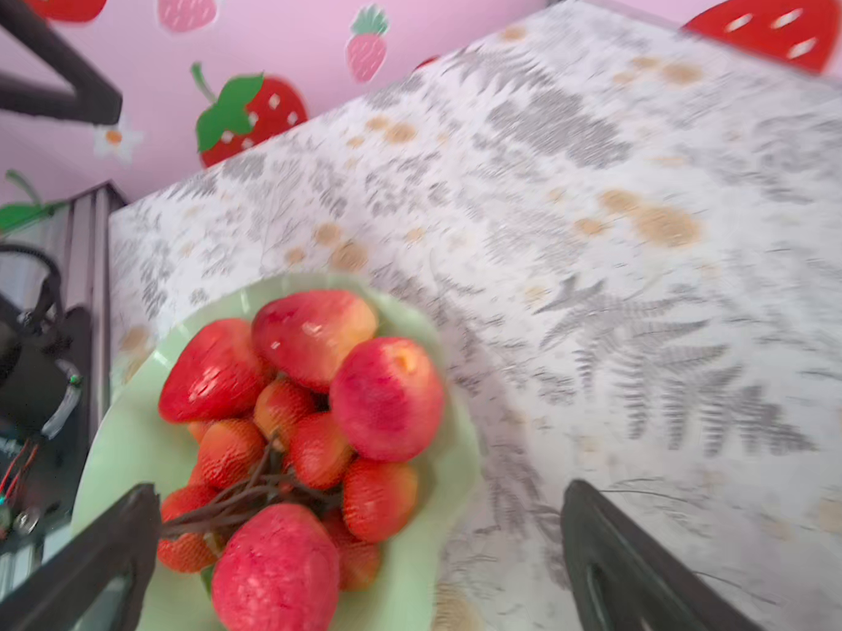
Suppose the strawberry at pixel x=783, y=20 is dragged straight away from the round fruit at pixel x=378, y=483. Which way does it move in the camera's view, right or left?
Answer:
Right
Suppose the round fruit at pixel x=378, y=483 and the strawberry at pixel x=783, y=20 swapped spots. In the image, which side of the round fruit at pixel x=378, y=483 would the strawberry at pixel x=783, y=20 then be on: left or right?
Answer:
Left
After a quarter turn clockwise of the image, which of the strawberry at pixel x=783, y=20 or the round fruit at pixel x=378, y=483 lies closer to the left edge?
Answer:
The round fruit
